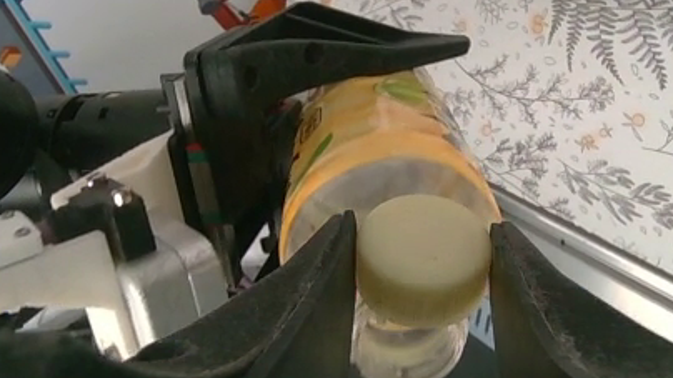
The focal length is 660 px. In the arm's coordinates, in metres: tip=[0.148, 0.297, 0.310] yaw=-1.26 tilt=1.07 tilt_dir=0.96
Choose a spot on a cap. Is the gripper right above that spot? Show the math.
Cap: pixel (423, 255)
Going straight down, the gripper lands at: (423, 231)
Offset right in the picture ≈ 0.006 m
Offset up in the picture ≈ -0.003 m
Picture right, in the arm's axes = (cos(yaw), sin(yaw)) = (cos(-1.26), sin(-1.26)) = (0.306, -0.952)
Picture up, in the arm's axes = (-sin(yaw), cos(yaw)) = (0.952, 0.306)
Move = offset right * picture right + offset up * picture up = 0.006 * (0.306, -0.952) + (-0.003) * (0.952, 0.306) = (-0.001, -0.007) m
Target = tip + move = (0.148, 0.297) + (-0.001, -0.007) = (0.147, 0.290) m
Distance to move = sqrt((-0.001)^2 + (-0.007)^2) = 0.007 m
Lined up (within 0.02 m)? 0.007 < 0.02, so yes
